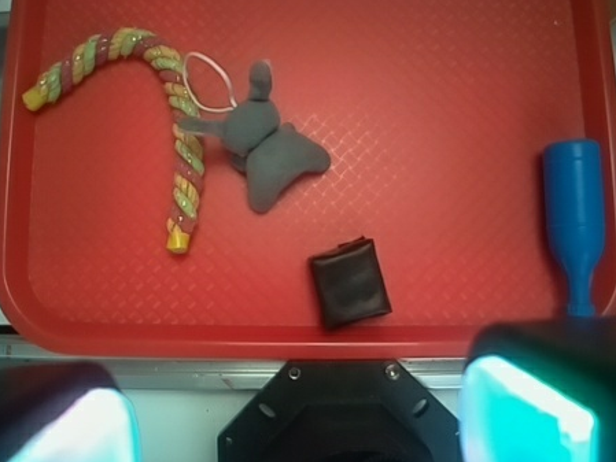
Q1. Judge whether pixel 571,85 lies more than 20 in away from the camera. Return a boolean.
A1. False

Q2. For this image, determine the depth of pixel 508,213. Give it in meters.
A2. 0.298 m.

